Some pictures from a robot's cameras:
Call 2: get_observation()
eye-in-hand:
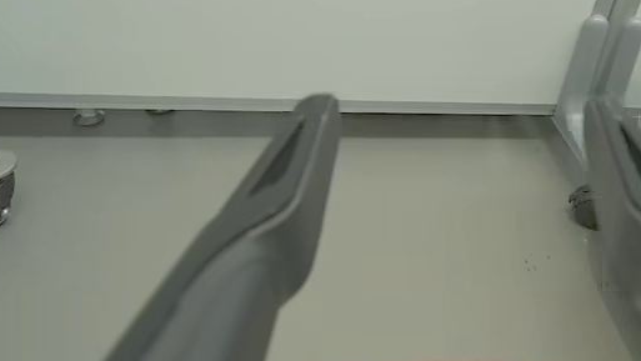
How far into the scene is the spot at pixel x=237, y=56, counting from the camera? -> Around 809 mm.
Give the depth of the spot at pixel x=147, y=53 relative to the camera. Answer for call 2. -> Around 796 mm.
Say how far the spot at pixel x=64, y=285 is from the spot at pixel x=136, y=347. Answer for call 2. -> Around 693 mm.
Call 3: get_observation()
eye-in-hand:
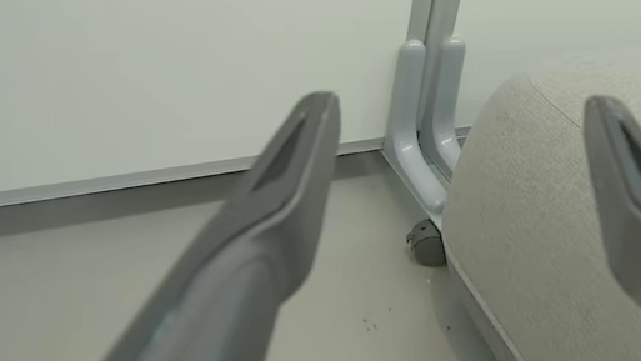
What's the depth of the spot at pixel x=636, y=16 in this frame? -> Around 939 mm.
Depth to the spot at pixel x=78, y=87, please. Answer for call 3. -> Around 714 mm.
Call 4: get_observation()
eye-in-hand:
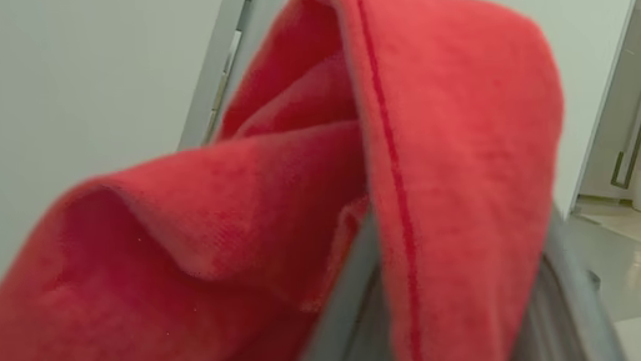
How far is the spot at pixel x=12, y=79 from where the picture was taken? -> Around 662 mm.
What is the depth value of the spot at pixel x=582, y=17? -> Around 1252 mm.
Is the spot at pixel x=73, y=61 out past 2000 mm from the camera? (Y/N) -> N.
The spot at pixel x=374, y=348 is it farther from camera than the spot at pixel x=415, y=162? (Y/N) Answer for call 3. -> N.
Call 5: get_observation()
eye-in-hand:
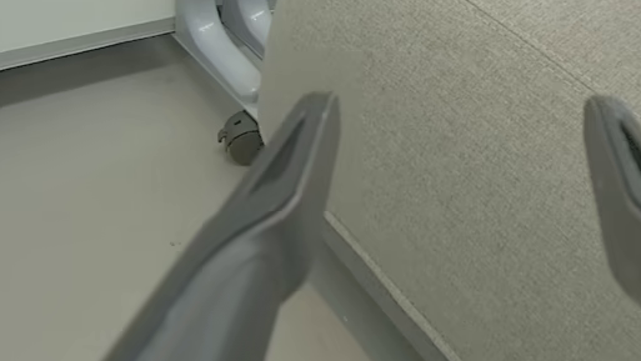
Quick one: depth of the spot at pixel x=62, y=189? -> Around 650 mm.
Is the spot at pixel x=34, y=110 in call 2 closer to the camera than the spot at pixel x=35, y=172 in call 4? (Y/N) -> N.
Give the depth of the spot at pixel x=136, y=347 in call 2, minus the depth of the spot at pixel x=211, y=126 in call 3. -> -728 mm.
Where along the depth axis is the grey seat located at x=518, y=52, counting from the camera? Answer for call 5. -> Around 331 mm.
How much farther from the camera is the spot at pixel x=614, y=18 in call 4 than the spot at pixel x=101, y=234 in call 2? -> 563 mm.
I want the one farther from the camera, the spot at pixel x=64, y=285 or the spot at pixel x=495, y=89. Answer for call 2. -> The spot at pixel x=495, y=89.
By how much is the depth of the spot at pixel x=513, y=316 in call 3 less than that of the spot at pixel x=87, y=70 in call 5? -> 217 mm.
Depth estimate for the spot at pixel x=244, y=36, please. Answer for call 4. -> Around 793 mm.
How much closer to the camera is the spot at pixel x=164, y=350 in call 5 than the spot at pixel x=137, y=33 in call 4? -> 648 mm.
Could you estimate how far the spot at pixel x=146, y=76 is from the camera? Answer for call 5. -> Around 784 mm.
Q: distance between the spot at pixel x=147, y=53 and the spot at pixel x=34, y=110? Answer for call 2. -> Around 233 mm.
